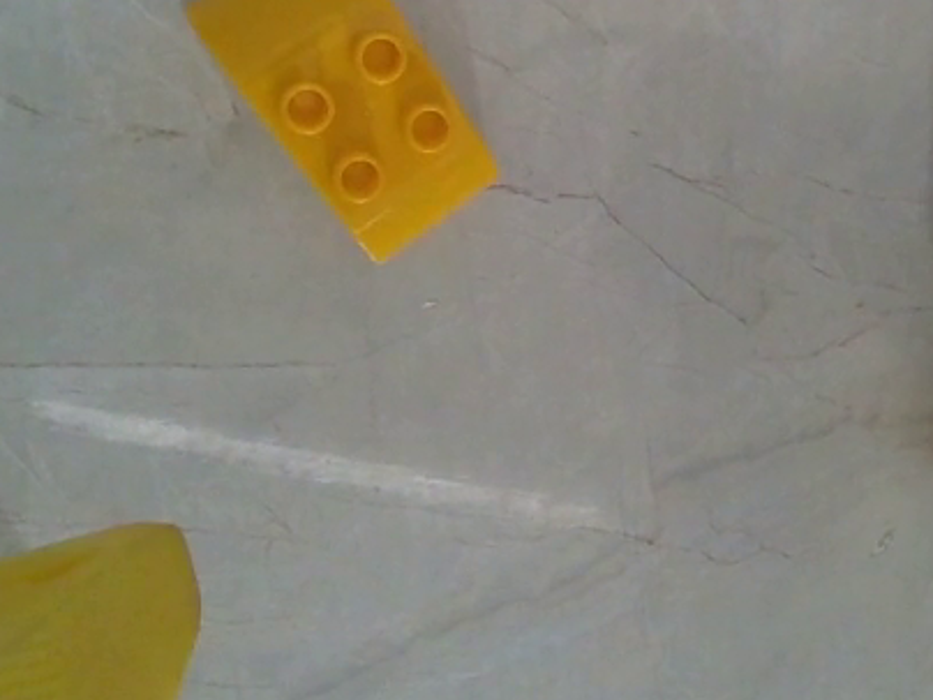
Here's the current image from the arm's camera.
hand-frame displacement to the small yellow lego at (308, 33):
2 inches to the left; 1 inch up; 4 inches forward
